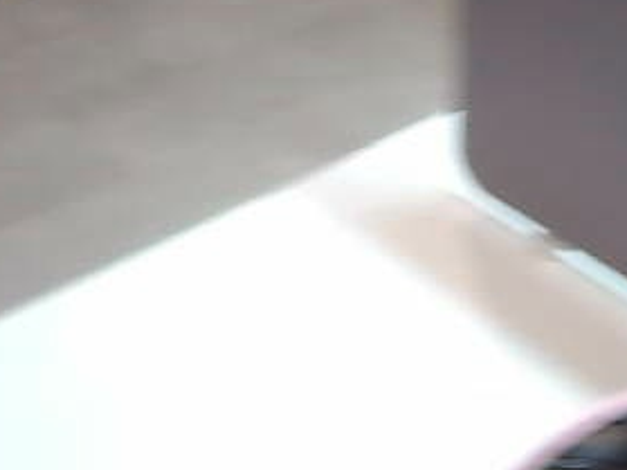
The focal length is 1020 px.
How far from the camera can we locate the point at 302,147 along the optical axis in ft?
7.426

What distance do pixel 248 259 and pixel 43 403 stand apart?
0.184m

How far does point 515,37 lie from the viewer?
683 mm

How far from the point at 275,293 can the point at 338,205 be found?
11.9cm

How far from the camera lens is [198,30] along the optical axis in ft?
8.976

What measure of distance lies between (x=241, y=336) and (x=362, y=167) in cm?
22.6

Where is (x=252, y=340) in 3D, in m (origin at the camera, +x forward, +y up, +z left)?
(0.726, -0.074, 0.041)

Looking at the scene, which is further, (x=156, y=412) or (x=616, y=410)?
(x=156, y=412)

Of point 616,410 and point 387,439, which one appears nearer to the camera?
point 616,410

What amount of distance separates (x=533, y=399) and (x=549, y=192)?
0.520 feet

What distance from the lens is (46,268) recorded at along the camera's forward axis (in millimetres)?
1961

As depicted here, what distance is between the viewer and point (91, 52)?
264.2 cm

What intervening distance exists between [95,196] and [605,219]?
1574 mm

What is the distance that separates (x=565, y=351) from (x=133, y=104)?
1.864m

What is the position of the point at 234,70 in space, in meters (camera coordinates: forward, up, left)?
(2.549, 0.397, 0.186)

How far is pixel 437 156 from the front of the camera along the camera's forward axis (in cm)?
90.4

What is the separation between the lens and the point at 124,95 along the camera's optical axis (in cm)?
246.9

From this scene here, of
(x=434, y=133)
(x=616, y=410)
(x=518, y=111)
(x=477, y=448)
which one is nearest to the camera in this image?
(x=616, y=410)

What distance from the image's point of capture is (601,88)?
641mm

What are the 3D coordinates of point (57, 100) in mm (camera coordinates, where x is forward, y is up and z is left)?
(2457, 304, 569)

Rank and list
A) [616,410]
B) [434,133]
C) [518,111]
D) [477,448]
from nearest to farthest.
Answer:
[616,410]
[477,448]
[518,111]
[434,133]

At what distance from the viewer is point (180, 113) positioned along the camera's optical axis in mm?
2395
